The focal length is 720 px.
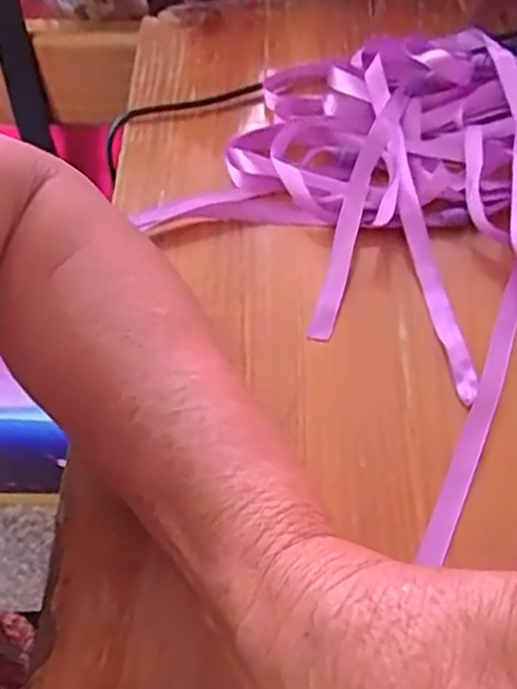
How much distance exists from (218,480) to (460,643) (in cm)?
8.0

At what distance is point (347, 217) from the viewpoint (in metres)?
0.362

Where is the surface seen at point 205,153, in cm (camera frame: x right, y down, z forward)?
(-2.6, -10.4, 44.3)

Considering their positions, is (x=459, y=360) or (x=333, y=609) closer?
(x=333, y=609)

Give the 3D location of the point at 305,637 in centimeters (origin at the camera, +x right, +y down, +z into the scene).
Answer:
(1.0, 6.0, 13.9)

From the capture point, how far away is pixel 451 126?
395 millimetres

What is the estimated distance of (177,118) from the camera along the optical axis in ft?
1.448

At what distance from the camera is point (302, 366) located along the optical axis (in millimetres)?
312

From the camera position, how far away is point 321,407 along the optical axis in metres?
0.298

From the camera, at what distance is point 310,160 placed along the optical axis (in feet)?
1.263

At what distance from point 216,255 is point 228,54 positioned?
6.73 inches

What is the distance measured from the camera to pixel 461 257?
0.357 m

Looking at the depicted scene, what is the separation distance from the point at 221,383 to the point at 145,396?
22 mm

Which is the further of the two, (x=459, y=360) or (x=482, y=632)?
(x=459, y=360)

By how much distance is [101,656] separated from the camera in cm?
24.3

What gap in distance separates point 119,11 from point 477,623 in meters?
0.578

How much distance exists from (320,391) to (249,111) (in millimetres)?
201

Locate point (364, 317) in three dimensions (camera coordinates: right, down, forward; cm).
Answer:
(5.0, -1.0, 32.9)

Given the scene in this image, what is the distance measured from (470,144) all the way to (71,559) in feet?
0.915

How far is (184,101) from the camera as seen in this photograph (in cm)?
44.8
